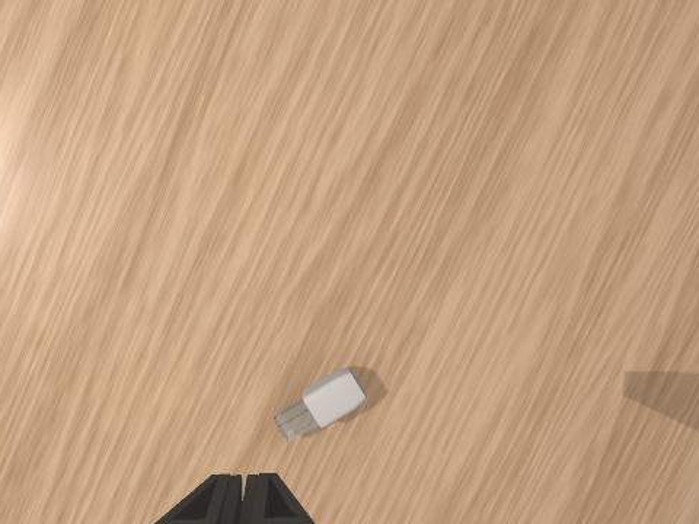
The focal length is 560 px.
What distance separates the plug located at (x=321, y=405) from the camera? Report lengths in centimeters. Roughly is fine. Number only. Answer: 22
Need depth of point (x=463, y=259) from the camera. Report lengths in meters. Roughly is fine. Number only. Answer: 0.23
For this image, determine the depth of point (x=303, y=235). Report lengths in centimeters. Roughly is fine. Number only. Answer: 23
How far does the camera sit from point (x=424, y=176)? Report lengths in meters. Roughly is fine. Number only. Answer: 0.23
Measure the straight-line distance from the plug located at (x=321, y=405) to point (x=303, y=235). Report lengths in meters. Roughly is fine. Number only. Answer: 0.07
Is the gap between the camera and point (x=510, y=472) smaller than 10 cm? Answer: no
